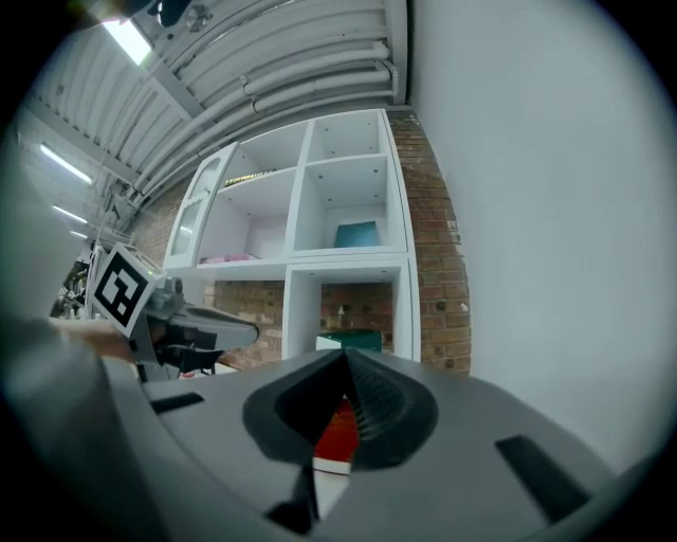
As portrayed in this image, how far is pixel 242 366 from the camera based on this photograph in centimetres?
67.2

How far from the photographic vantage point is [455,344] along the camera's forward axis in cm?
53.0

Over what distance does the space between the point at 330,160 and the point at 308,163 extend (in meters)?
0.074

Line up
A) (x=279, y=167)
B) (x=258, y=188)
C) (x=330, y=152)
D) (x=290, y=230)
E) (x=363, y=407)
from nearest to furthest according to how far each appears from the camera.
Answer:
1. (x=363, y=407)
2. (x=290, y=230)
3. (x=258, y=188)
4. (x=330, y=152)
5. (x=279, y=167)

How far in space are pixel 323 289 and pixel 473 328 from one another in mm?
649

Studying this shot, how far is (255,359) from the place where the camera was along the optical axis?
2.196 ft

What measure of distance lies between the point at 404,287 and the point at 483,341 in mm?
463

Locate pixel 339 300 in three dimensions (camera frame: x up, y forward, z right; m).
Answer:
(-0.126, 0.655, -0.012)

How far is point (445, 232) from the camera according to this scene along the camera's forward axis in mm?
629

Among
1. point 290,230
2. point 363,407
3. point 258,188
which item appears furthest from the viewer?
point 258,188

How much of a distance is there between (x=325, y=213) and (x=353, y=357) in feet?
2.112

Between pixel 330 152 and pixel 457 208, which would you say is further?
pixel 330 152

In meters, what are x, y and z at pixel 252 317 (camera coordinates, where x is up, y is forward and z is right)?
(-0.235, 0.719, -0.447)

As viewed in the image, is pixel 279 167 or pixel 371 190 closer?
pixel 371 190

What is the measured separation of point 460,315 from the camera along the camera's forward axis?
549 mm

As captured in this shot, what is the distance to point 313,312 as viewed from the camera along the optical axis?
50.5 centimetres

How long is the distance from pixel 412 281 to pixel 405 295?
0.035 metres

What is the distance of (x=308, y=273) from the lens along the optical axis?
0.409 metres

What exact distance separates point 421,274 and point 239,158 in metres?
1.020

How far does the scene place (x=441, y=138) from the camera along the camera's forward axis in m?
0.603

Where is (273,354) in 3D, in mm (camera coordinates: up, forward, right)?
(-392, 659, -318)

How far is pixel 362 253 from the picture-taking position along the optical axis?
354 millimetres

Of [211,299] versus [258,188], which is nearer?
[258,188]
